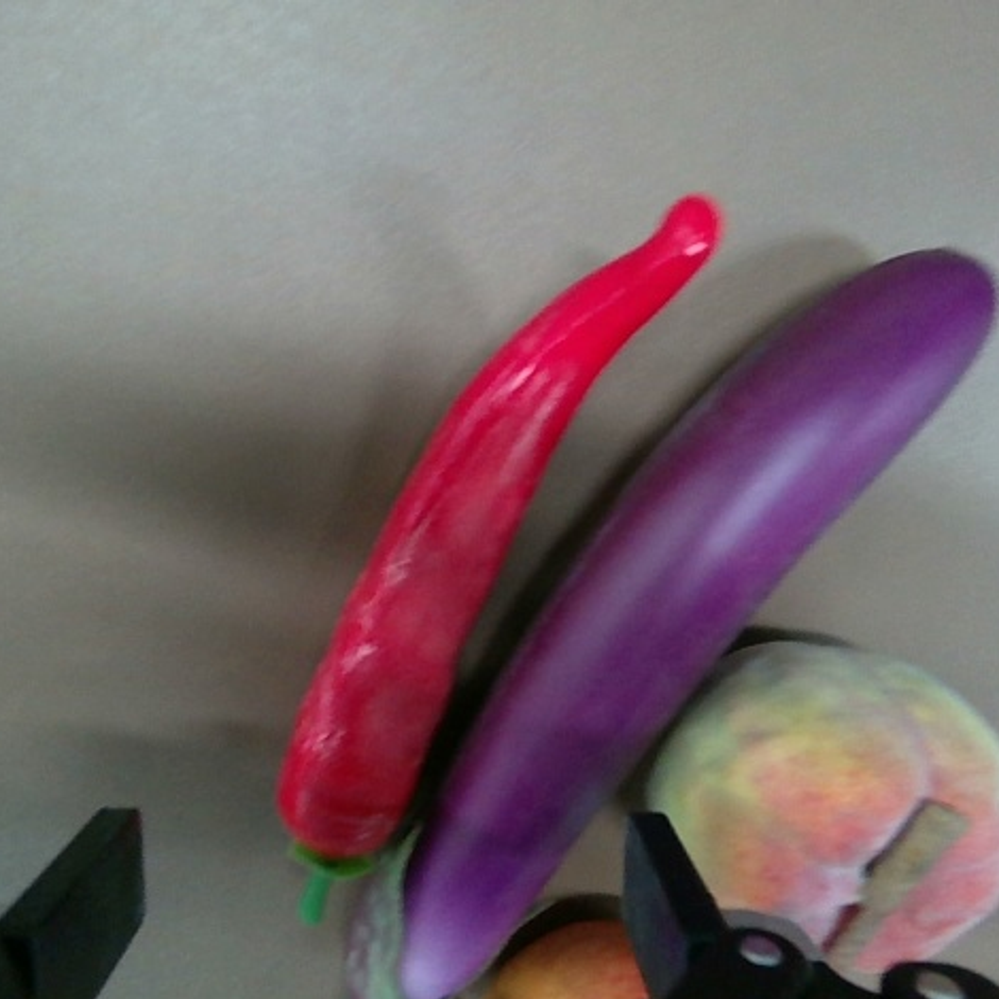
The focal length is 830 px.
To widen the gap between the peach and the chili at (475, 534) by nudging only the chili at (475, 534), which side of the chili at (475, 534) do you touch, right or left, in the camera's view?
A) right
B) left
A
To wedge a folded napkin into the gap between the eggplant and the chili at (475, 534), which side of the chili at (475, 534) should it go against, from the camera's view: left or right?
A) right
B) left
A
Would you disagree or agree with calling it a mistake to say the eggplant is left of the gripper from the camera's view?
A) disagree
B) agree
B
